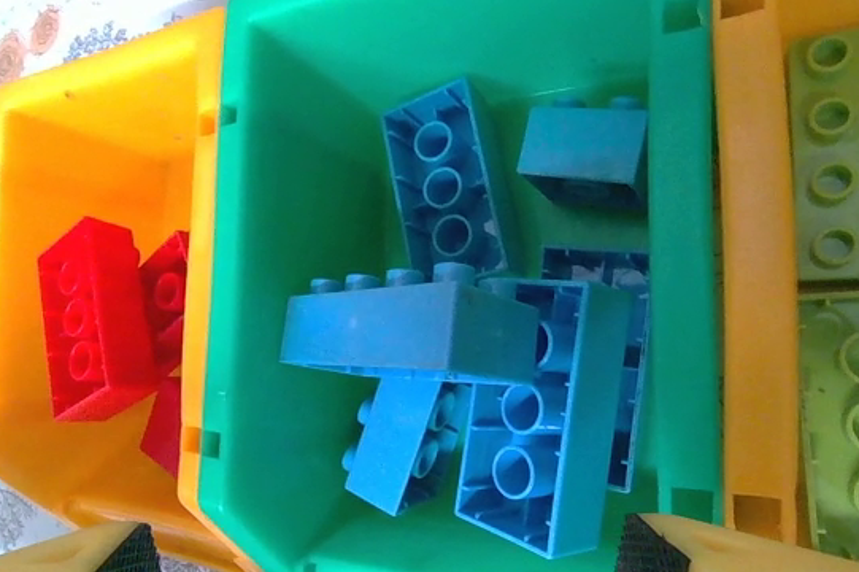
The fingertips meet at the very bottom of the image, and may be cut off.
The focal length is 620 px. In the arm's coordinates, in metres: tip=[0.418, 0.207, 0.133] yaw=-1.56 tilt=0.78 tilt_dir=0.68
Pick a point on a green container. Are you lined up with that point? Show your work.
Green container: pixel (296, 186)
Where the gripper would land if it went straight down: (530, 490)
Error right in the image: about -0.063 m
Error up in the image: about 0.086 m
Image right, in the arm's axes = (cos(yaw), sin(yaw)) = (cos(-1.56), sin(-1.56)) = (0.011, -1.000)
Image up, in the arm's axes = (-sin(yaw), cos(yaw)) = (1.000, 0.011)
Move = error right * image right + error up * image up = -0.063 * (0.011, -1.000) + 0.086 * (1.000, 0.011) = (0.085, 0.064) m
Goal = tip + move = (0.418, 0.207) + (0.085, 0.064) = (0.503, 0.271) m
Length of the move = sqrt(0.085^2 + 0.064^2) = 0.106 m
Lined up (within 0.02 m)? 0.106 >= 0.02, so no
